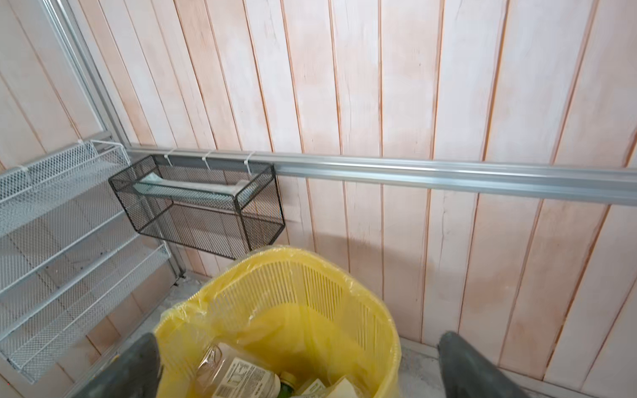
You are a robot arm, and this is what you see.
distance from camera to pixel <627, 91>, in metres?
0.323 metres
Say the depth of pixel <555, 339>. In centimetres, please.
50.7 centimetres
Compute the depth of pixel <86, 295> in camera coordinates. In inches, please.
25.0 inches
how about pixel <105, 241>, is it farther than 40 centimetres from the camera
yes
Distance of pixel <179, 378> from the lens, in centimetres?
35.5 centimetres
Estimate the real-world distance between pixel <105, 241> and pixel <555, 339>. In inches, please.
36.7 inches
